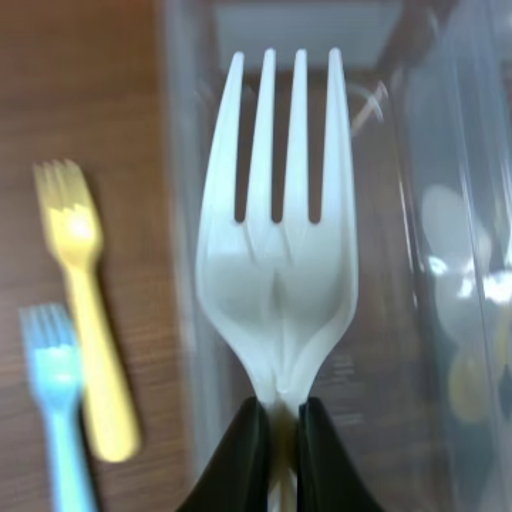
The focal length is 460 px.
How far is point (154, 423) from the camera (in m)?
0.253
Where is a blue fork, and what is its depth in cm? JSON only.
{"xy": [50, 340], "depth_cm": 24.6}
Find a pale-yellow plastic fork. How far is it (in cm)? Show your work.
Location: (73, 229)
Opposite edges: (58, 161), (118, 461)
Apparent span = √((118 − 58)² + (461 − 161)²) = 306 px
Physical span ≈ 16.7 cm
Distance from the camera = focal length × physical span / apparent span = 460 × 16.7 / 306 = 25.1 cm
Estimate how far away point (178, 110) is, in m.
0.274
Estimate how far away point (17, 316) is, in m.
0.247
